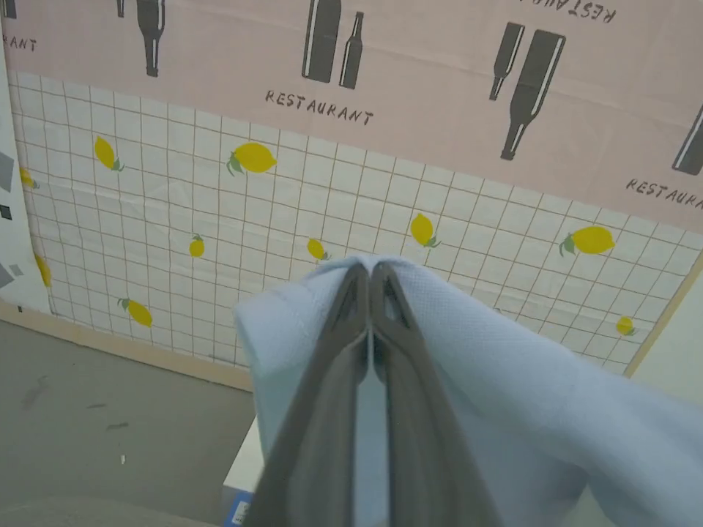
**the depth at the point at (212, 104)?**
578 mm

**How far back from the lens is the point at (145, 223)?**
697 mm

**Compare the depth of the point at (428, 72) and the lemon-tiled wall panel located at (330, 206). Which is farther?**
The lemon-tiled wall panel located at (330, 206)

